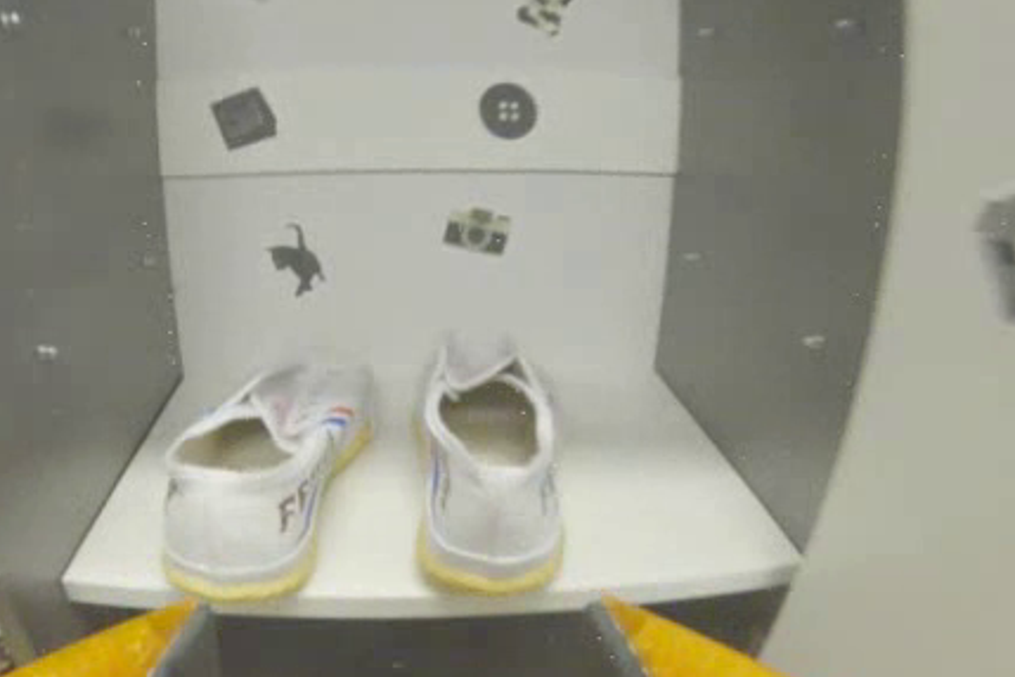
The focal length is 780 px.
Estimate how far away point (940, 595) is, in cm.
20.6
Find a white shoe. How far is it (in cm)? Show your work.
Location: (495, 505)
Opposite edges: (430, 464), (551, 466)
Size in pixels = √((551 − 430)² + (466 − 464)²) = 121 px
Real size ≈ 5.1 cm
Distance from the camera = focal length × real size ÷ size in pixels = 780 × 5.1 ÷ 121 = 32.9 cm
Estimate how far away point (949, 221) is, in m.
0.208
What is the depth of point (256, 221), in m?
0.512
